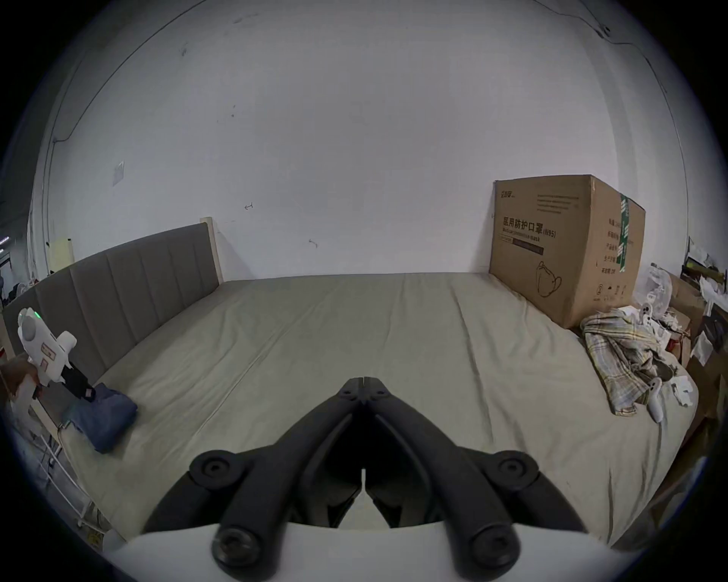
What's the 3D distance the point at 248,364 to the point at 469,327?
0.585 metres
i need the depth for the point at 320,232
0.998 metres
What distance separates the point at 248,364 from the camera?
0.441 metres
